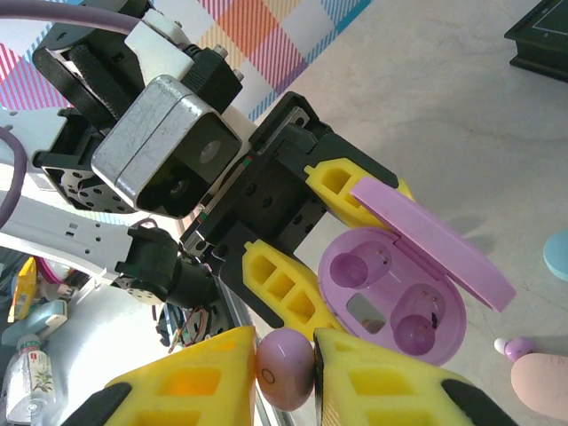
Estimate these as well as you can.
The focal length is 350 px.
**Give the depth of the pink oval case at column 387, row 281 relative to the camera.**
13.1 centimetres

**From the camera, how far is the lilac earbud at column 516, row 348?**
27.1 centimetres

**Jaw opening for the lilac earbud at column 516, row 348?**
1.7 centimetres

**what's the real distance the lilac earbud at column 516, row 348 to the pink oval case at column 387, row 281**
21.6 centimetres

